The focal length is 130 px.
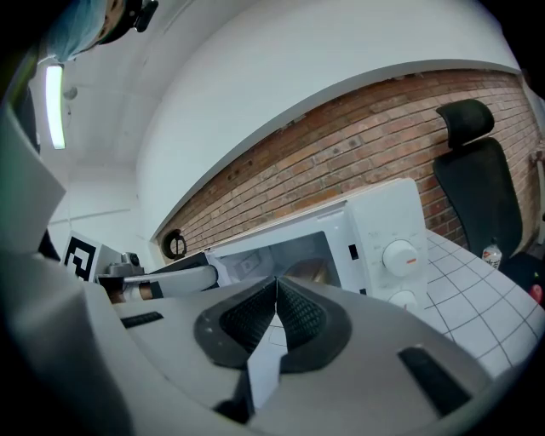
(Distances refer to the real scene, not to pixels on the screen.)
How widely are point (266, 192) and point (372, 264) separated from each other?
2.136 feet

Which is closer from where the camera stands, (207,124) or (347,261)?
(347,261)

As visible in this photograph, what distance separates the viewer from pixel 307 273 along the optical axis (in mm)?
289

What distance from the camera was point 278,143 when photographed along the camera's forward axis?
63.9 centimetres

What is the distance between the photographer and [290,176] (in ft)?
2.114

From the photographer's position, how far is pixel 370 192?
11.9cm

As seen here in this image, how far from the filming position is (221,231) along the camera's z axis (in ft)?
3.151

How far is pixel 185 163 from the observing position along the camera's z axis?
2.712 ft

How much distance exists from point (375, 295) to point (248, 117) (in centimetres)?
76.6

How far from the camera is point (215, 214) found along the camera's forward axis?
0.965 m

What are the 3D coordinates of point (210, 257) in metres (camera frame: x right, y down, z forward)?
(-0.168, 0.111, 0.305)

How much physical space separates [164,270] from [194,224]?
1083mm

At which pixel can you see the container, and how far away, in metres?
[311,271], 0.296 metres

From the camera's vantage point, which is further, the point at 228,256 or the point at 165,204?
the point at 165,204

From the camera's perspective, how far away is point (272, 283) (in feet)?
0.316

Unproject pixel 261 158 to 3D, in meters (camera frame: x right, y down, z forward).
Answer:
(-0.083, -0.326, 0.704)

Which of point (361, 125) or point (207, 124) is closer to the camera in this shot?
point (361, 125)

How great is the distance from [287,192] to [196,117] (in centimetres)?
85.7
